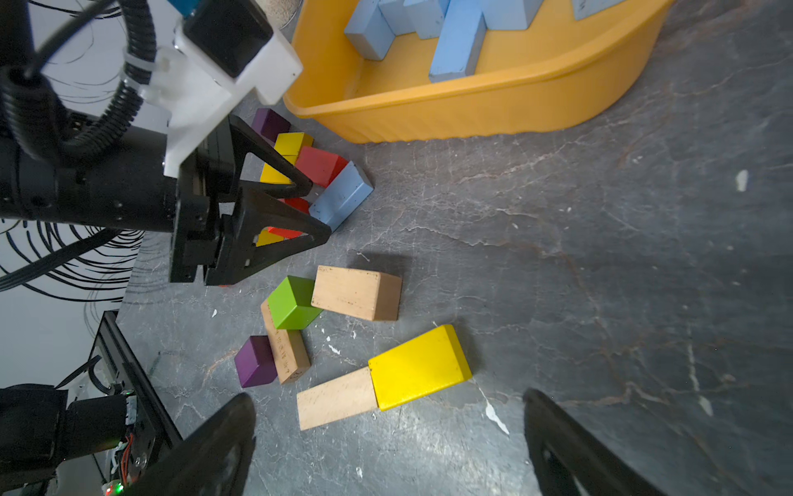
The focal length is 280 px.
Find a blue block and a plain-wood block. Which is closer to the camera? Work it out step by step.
Blue block: at (351, 188), depth ≈ 23.0 cm
Plain-wood block: at (351, 292), depth ≈ 18.8 cm
Depths: 18.8 < 23.0
Closer: plain-wood block
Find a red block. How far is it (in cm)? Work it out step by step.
Pixel: (320, 164)
Endpoints: (312, 180), (326, 151)
Size in pixels = √((326 − 312)² + (180 − 151)²) = 32 px
True size ≈ 2.8 cm
Distance = focal length × true size ÷ size in pixels = 280 × 2.8 ÷ 32 = 24.5 cm
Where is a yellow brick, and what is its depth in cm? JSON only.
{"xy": [425, 366], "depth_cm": 16.4}
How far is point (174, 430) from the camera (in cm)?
33.6
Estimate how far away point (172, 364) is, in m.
0.37
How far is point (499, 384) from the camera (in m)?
0.15
